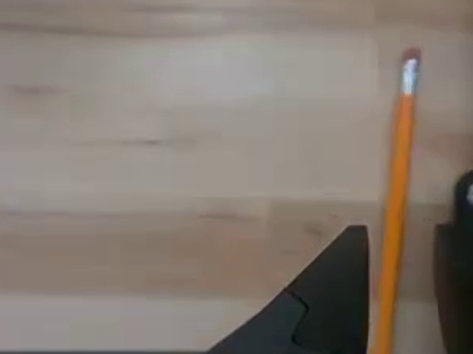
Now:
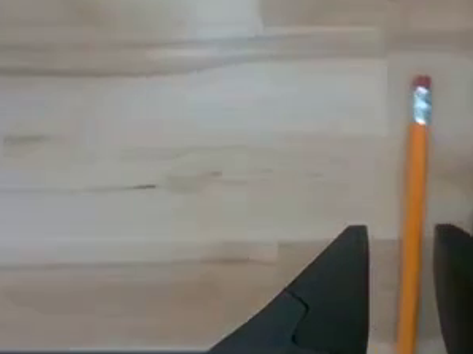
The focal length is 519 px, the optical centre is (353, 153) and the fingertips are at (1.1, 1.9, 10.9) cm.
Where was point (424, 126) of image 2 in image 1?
[411, 97]
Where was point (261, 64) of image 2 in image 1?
[258, 32]
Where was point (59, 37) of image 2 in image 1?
out of view
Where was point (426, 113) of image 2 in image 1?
[413, 85]
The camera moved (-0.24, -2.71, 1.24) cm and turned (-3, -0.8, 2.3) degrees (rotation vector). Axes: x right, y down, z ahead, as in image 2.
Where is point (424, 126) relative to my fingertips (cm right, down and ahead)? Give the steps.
In image 1: (411, 97)
Lens distortion: small
With the camera's turn undone = (411, 97) rotated by (3, 0.8, -2.3) degrees = (416, 67)
Shift in y = 67 - 126 = -59 px
Pixels from centre = 67 - 153 = -86 px
Depth = (focal length * move down - pixels from centre * move ahead) / shift = (519 * (-2.71) - (-86) * 1.24) / (-59) = (-1406.49 - (-106.64)) / (-59) = -1299.85 / (-59) = 22.0 cm
Right of the camera = (x - centre x) * depth / focal length = (424 - 353) * 22.0 / 519 = 3.0 cm
Down from the camera = (y - centre y) * depth / focal length = (126 - 153) * 22.0 / 519 = -1.1 cm
From the fingertips = (right, down, depth) - fingertips = (3.0, -1.1, 22.0) - (1.1, 1.9, 10.9) = (1.9, -3.0, 11.1) cm
Is that point where the fingertips would close? no
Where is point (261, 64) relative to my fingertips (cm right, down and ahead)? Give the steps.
In image 1: (258, 32)
Lens distortion: small
With the camera's turn undone = (258, 32) rotated by (3, 0.8, -2.3) degrees = (259, 7)
Shift in y = 7 - 64 = -57 px
Pixels from centre = 7 - 153 = -146 px
Depth = (focal length * move down - pixels from centre * move ahead) / shift = (519 * (-2.71) - (-146) * 1.24) / (-57) = (-1406.49 - (-181.04)) / (-57) = -1225.45 / (-57) = 21.5 cm
Right of the camera = (x - centre x) * depth / focal length = (261 - 353) * 21.5 / 519 = -3.8 cm
Down from the camera = (y - centre y) * depth / focal length = (64 - 153) * 21.5 / 519 = -3.7 cm
From the fingertips = (right, down, depth) - fingertips = (-3.8, -3.7, 21.5) - (1.1, 1.9, 10.9) = (-4.9, -5.6, 10.6) cm
Is that point where the fingertips would close? no
